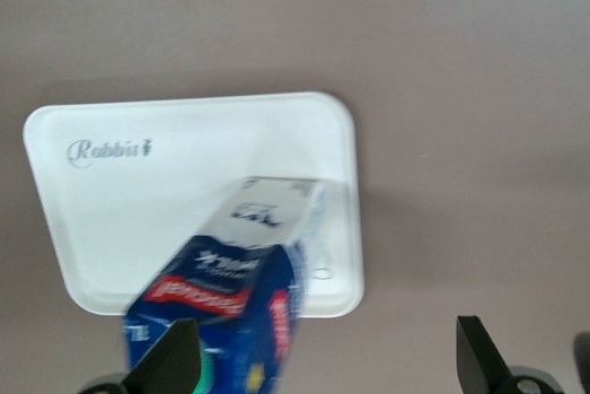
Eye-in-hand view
<question>Align with the white tray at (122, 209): left or right?</question>
<answer>Left.</answer>
<question>What distance separates the white tray from the camera, in mm?</question>
<answer>419mm.</answer>
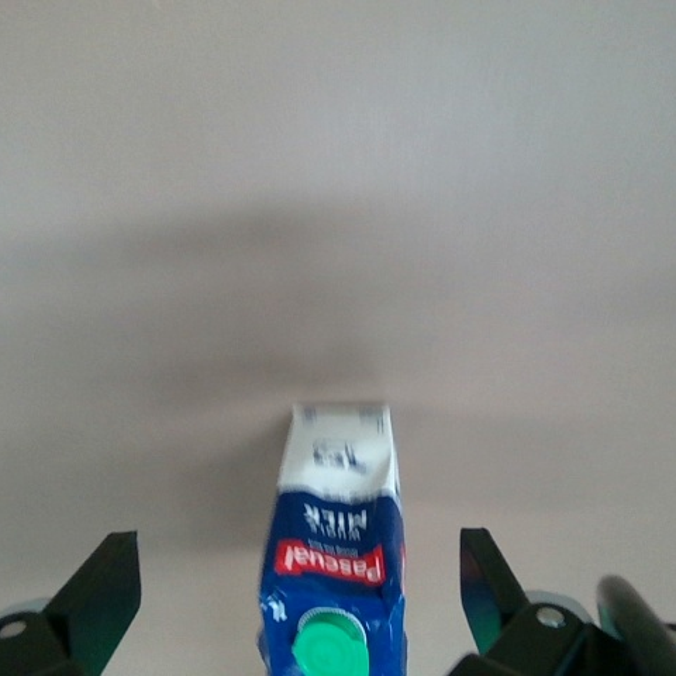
<question>What distance separates the green cap from the camera, in mm?</question>
<answer>246mm.</answer>
